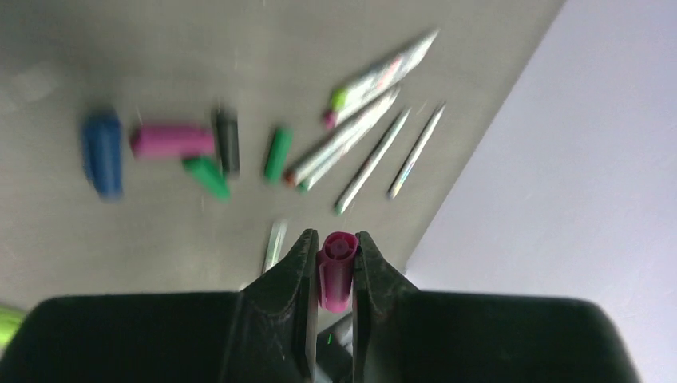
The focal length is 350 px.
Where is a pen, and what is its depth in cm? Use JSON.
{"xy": [424, 137], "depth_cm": 43.1}
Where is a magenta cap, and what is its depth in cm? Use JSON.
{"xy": [337, 251], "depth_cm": 12.3}
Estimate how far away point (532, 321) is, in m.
0.032
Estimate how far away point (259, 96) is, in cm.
21.3
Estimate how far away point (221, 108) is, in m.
0.198
